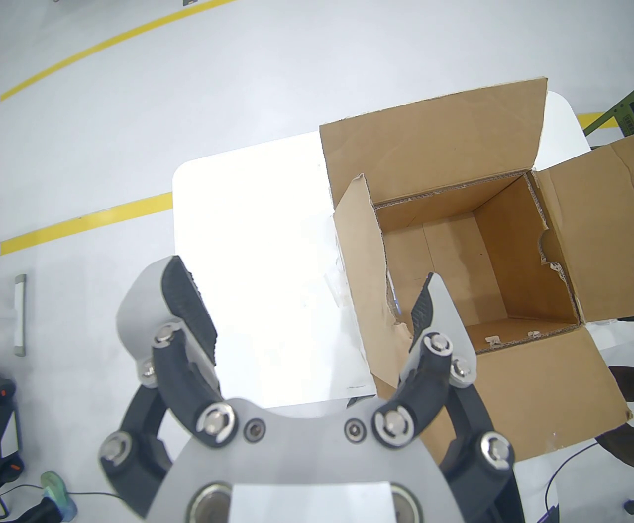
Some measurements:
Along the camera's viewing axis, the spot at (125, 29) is 1545 mm out.
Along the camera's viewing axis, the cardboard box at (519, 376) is 273 mm out.
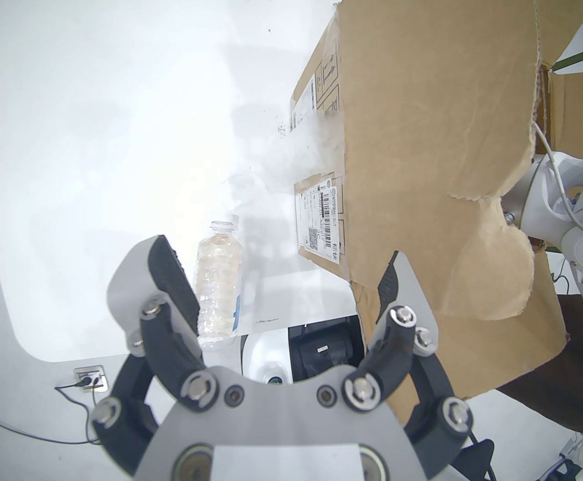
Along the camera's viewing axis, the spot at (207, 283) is 292 mm out.
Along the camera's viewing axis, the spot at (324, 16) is 308 mm out.
